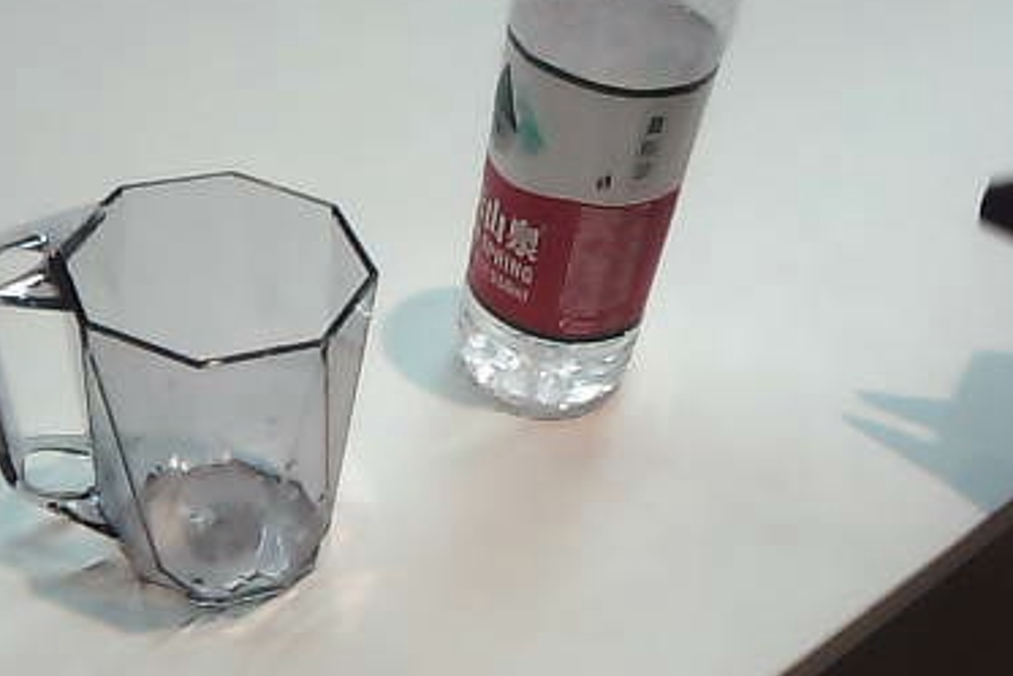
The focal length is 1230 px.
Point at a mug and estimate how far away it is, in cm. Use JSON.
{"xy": [120, 305], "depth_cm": 33.7}
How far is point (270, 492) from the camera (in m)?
0.334
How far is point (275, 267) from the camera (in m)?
0.349
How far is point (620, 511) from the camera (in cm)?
40.8
